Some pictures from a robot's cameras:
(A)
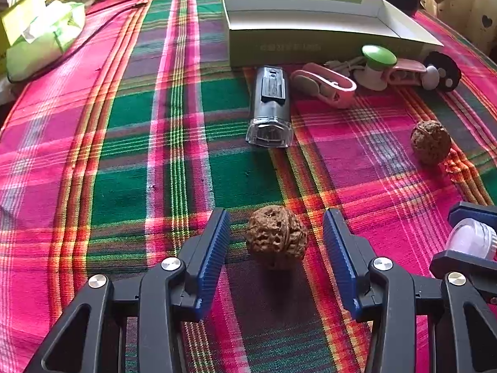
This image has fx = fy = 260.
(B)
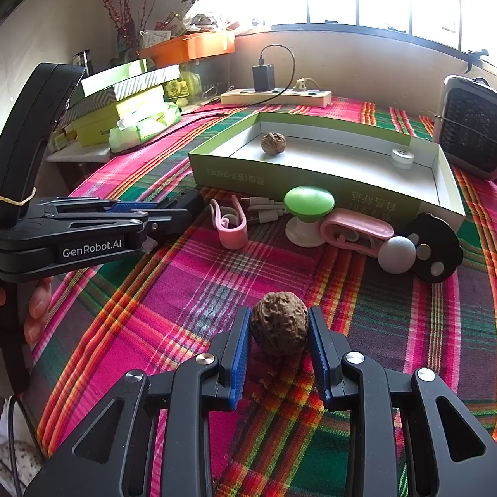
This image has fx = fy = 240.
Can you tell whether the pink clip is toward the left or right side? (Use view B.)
right
